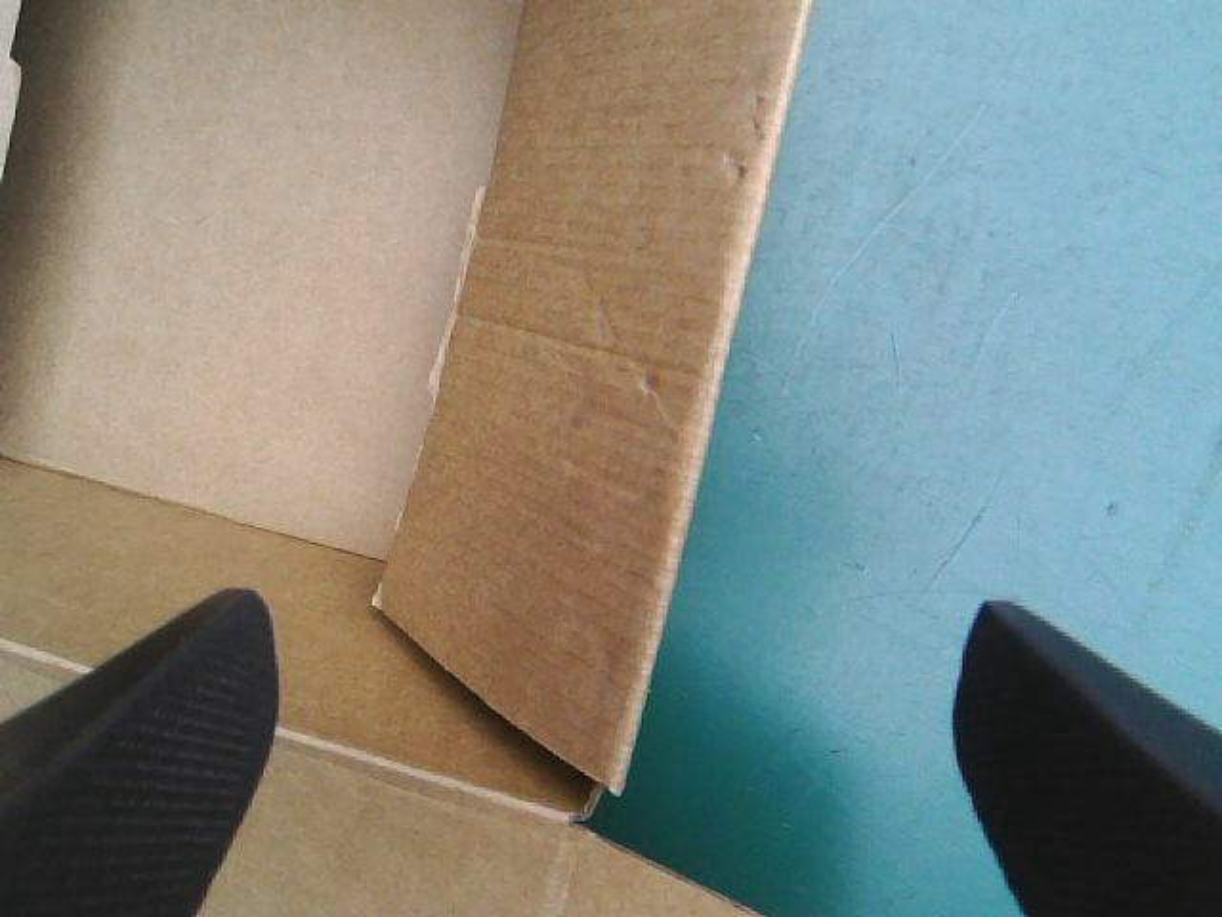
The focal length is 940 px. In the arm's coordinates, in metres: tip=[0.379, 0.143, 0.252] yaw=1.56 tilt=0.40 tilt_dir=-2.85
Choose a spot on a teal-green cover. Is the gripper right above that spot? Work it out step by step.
Teal-green cover: pixel (969, 411)
Going straight down, the gripper lands at: (651, 590)
Offset right in the picture ≈ 0.085 m
Offset up in the picture ≈ 0.039 m
Picture right, in the arm's axes = (cos(yaw), sin(yaw)) = (cos(1.56), sin(1.56)) = (0.011, 1.000)
Picture up, in the arm's axes = (-sin(yaw), cos(yaw)) = (-1.000, 0.011)
Move = offset right * picture right + offset up * picture up = 0.085 * (0.011, 1.000) + 0.039 * (-1.000, 0.011) = (-0.038, 0.085) m
New position = tip + move = (0.379, 0.143) + (-0.038, 0.085) = (0.341, 0.228) m
Length of the move = sqrt((-0.038)^2 + 0.085^2) = 0.093 m
Lined up (within 0.02 m)? 0.093 >= 0.02, so no
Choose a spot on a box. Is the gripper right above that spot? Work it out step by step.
Box: pixel (249, 214)
Going straight down, the gripper lands at: (651, 590)
Offset right in the picture ≈ -0.138 m
Offset up in the picture ≈ 0.097 m
Picture right, in the arm's axes = (cos(yaw), sin(yaw)) = (cos(1.56), sin(1.56)) = (0.011, 1.000)
Picture up, in the arm's axes = (-sin(yaw), cos(yaw)) = (-1.000, 0.011)
Move = offset right * picture right + offset up * picture up = -0.138 * (0.011, 1.000) + 0.097 * (-1.000, 0.011) = (-0.099, -0.137) m
New position = tip + move = (0.379, 0.143) + (-0.099, -0.137) = (0.280, 0.006) m
Length of the move = sqrt((-0.099)^2 + (-0.137)^2) = 0.169 m
Lined up (within 0.02 m)? 0.169 >= 0.02, so no
